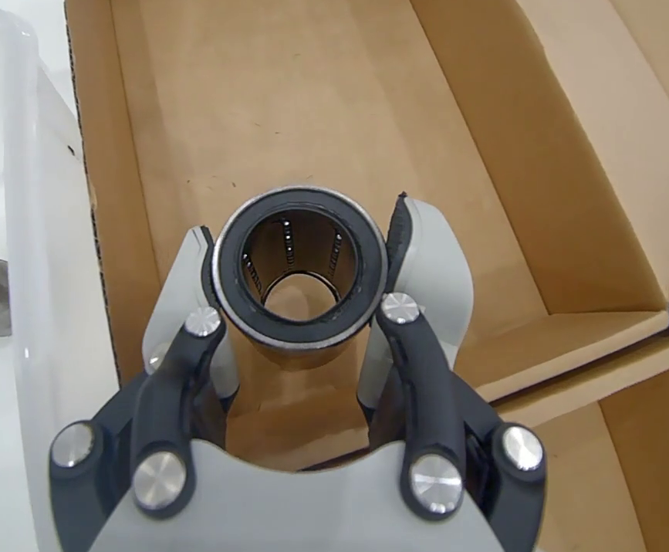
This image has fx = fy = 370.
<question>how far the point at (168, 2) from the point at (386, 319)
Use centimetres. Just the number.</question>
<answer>25.6</answer>
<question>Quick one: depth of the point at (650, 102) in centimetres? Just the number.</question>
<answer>23.9</answer>
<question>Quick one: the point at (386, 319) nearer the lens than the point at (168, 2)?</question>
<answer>Yes.</answer>
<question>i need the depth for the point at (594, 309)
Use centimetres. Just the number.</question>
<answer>18.5</answer>
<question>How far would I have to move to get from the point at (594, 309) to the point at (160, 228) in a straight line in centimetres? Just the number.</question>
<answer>22.6</answer>
